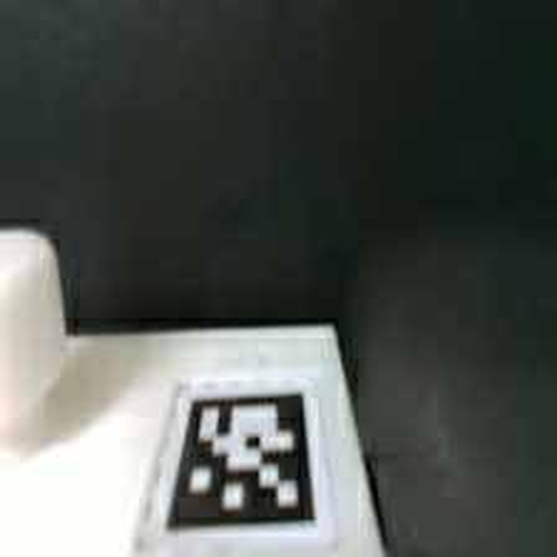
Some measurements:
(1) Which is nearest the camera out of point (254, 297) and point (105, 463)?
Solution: Point (105, 463).
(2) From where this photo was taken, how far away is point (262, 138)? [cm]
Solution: Roughly 8.5 centimeters.
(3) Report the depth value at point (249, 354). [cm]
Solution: Roughly 8.6 centimeters.
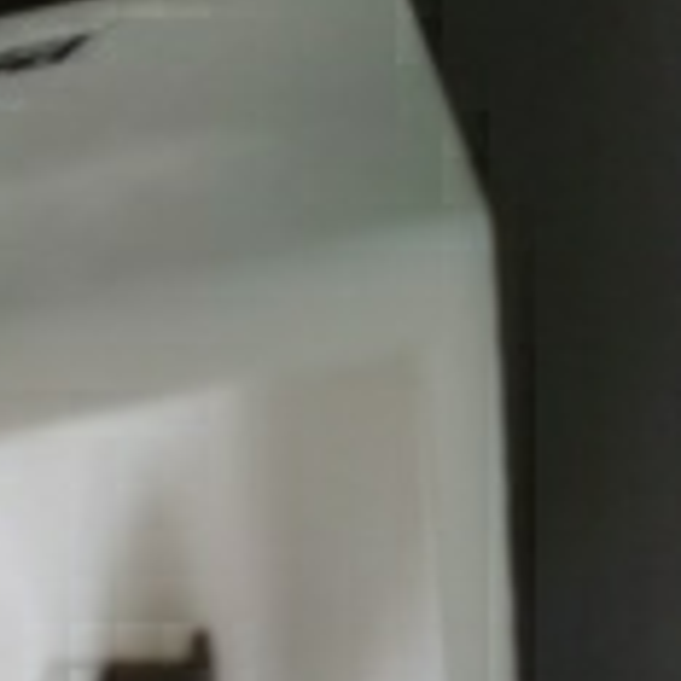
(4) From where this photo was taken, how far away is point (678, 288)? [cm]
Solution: Roughly 18.4 centimeters.
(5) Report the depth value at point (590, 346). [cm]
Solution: Roughly 18.6 centimeters.
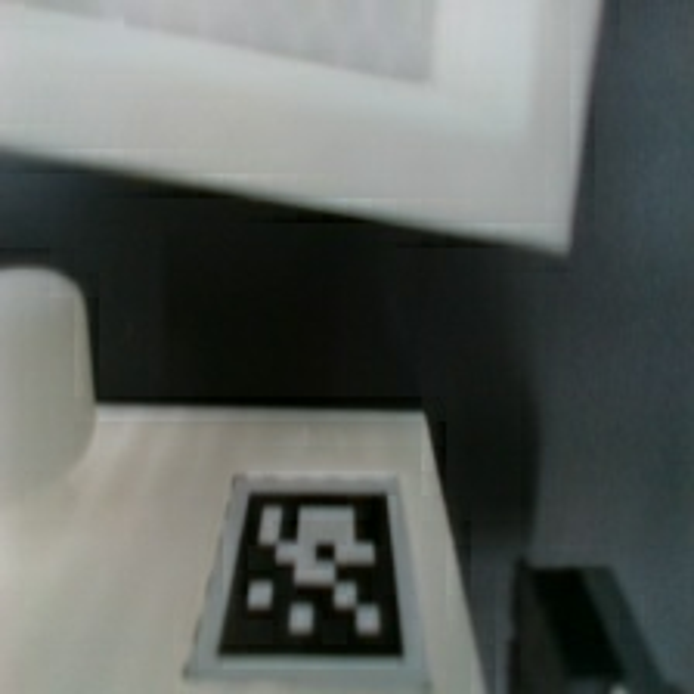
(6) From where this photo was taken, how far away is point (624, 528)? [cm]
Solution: Roughly 9.2 centimeters.
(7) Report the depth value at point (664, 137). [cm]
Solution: Roughly 7.9 centimeters.
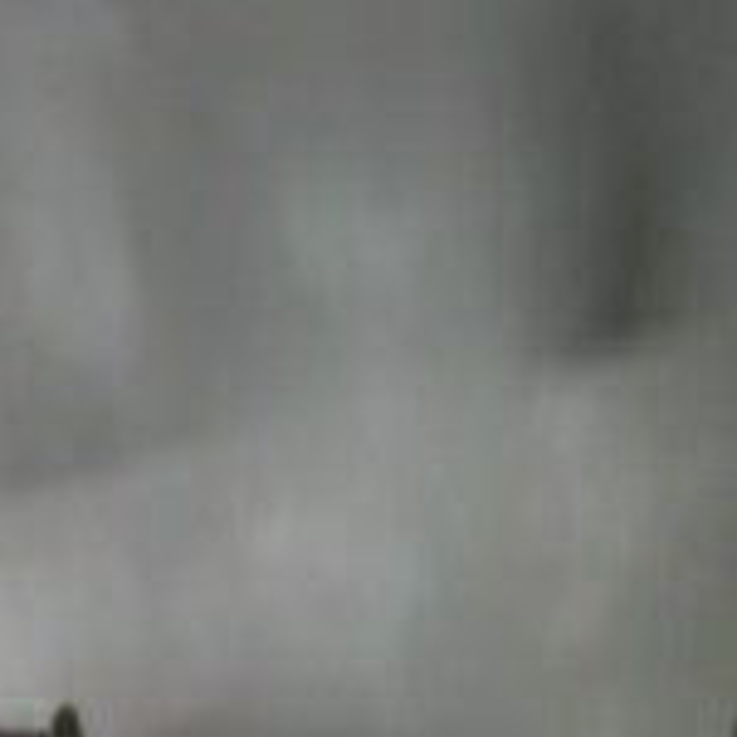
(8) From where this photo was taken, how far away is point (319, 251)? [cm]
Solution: Roughly 9.1 centimeters.
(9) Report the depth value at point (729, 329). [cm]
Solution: Roughly 10.1 centimeters.
